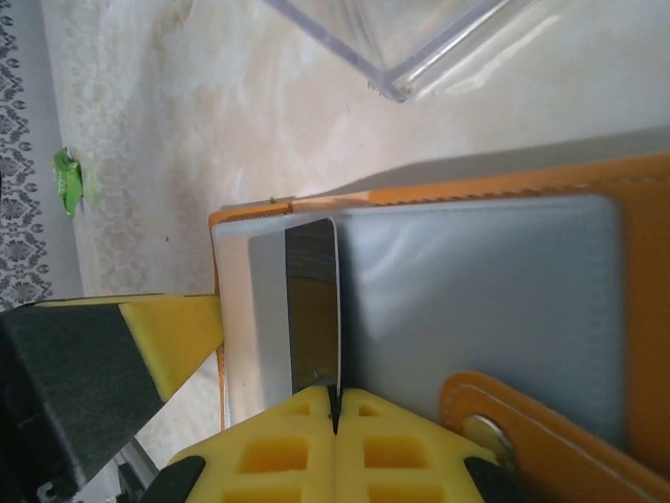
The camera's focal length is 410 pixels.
At what distance from the camera does the spot at (559, 440) appear? Use centimeters.
5.9 centimetres or so.

Range to the spot at (380, 56)? Use centimeters.
Its depth is about 9.0 centimetres.

farther from camera: the spot at (299, 319) or the spot at (273, 176)?
I think the spot at (273, 176).

From the viewpoint of this shot, is the spot at (292, 201) under 24 centimetres away?
yep

Is the spot at (254, 132) nearer than 7.8 centimetres to the camera or not?
nope

I need to know: is the spot at (554, 115) over 14 centimetres from the camera?
nope

